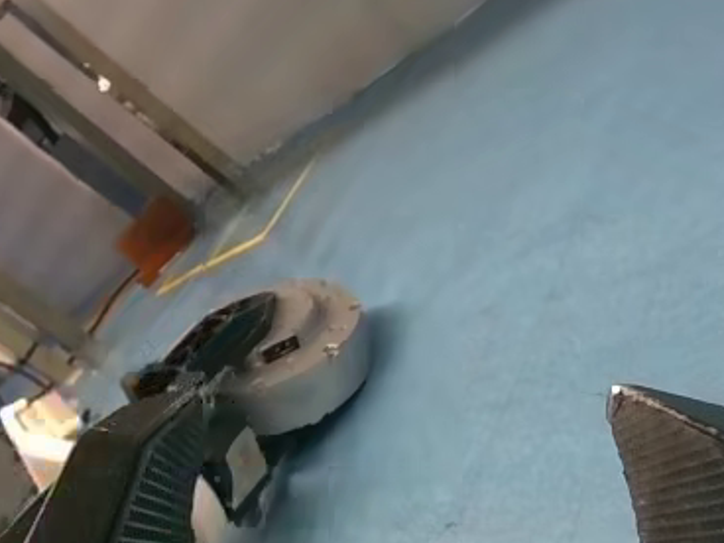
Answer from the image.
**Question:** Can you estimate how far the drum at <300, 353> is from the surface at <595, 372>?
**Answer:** 13.2 cm

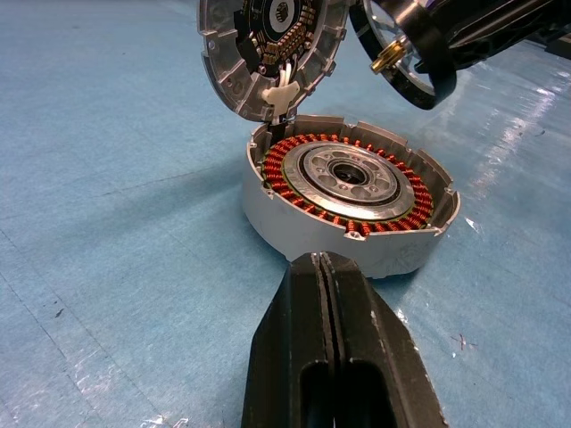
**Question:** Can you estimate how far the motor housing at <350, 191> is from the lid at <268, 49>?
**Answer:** 6.8 cm

